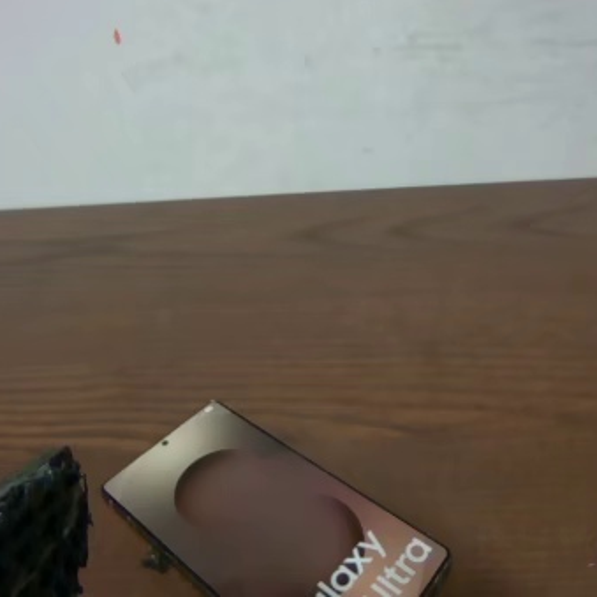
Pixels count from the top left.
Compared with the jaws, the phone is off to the left.
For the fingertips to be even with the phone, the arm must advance 118 millimetres.
